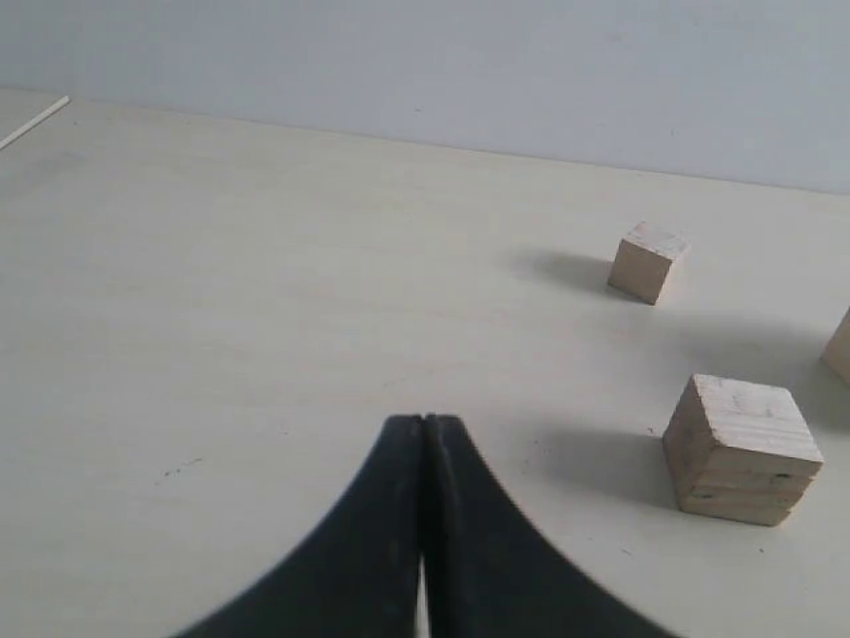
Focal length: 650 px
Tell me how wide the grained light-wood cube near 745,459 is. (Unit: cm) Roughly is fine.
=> 8
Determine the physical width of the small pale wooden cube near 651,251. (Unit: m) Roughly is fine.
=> 0.04
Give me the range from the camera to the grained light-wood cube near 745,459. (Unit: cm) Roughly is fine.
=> 30
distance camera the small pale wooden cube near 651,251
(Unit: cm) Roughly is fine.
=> 46
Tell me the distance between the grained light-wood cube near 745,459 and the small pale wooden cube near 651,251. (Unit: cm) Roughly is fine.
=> 19
